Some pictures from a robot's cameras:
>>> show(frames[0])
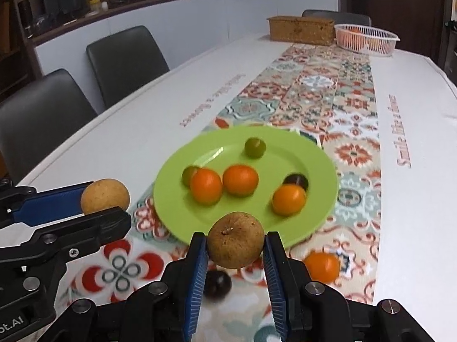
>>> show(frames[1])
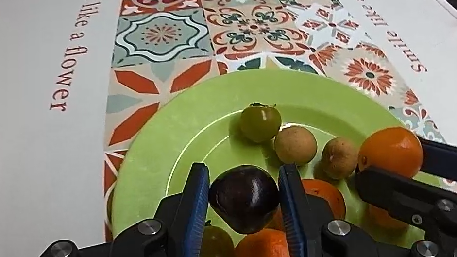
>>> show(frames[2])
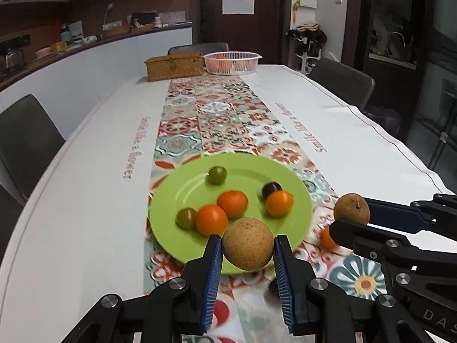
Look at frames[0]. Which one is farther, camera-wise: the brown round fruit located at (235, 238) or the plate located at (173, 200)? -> the plate
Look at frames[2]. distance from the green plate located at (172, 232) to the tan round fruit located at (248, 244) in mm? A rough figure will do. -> 186 mm
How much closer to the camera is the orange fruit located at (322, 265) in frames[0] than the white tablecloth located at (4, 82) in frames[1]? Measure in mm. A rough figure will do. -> 34 mm
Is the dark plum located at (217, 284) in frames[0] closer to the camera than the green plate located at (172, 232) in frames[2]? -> yes
